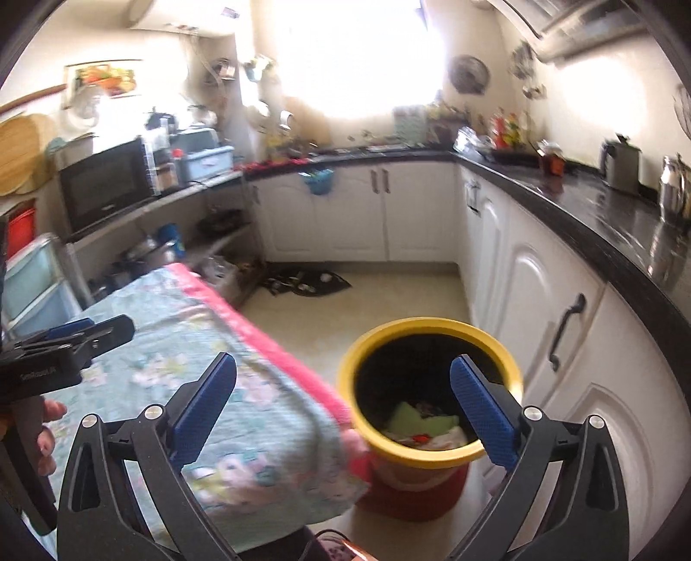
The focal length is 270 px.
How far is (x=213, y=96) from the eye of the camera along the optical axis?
139.8cm

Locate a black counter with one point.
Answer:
(605,215)

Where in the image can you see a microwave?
(106, 184)

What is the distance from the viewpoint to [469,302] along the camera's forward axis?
110.3 centimetres

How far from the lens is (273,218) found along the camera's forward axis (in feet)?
5.40

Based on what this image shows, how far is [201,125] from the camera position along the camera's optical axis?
128.4 cm

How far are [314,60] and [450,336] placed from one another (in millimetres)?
2204

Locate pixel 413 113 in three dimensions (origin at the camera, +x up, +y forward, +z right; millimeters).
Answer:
(1198, 1546, 490)

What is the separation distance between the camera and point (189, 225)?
5.029 ft

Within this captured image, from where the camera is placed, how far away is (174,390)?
1.002ft

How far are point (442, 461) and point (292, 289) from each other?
1.48m

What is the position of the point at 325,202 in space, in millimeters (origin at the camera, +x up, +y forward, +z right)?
(476, 1501, -106)

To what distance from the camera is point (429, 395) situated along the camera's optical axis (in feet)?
1.59

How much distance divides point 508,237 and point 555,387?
38.8 cm

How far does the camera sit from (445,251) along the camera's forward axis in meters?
1.47

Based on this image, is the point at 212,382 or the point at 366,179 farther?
the point at 366,179

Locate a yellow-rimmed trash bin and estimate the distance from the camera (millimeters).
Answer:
[427,327], 448 millimeters

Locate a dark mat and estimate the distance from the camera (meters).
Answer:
(306, 283), 1.671 meters

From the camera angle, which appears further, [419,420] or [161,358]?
[419,420]

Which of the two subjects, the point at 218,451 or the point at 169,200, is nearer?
the point at 218,451

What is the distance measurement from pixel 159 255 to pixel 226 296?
0.48 meters
